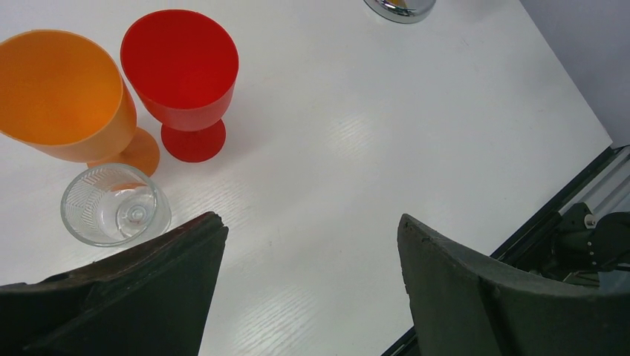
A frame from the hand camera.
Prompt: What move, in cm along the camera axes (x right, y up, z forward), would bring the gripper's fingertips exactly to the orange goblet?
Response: (-18.7, 7.7, 9.2)

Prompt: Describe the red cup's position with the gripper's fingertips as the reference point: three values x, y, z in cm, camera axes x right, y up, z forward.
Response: (-10.8, 12.3, 10.6)

